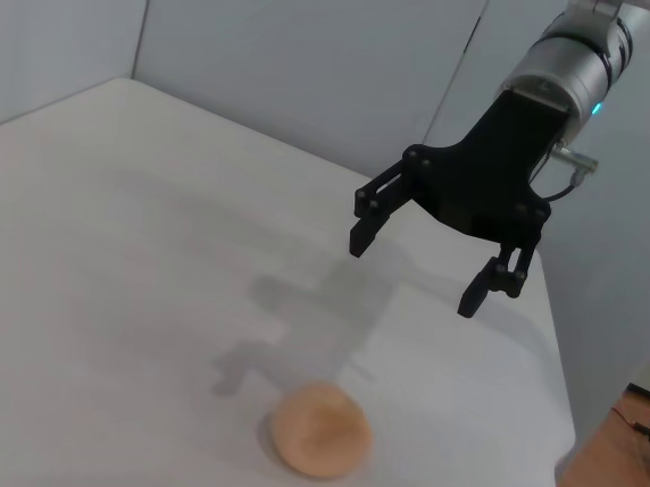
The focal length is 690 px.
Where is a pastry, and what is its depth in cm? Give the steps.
Pixel: (319, 429)
Opposite edges: (284, 396), (356, 468)
Size in the image = √((356 − 284)² + (468 − 396)²) = 102 px
Actual size ≈ 7.0 cm
Depth = focal length × actual size ÷ size in the image = 690 × 7.0 ÷ 102 = 47.4 cm
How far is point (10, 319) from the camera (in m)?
0.457
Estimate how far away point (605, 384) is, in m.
0.975
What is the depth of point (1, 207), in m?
0.559
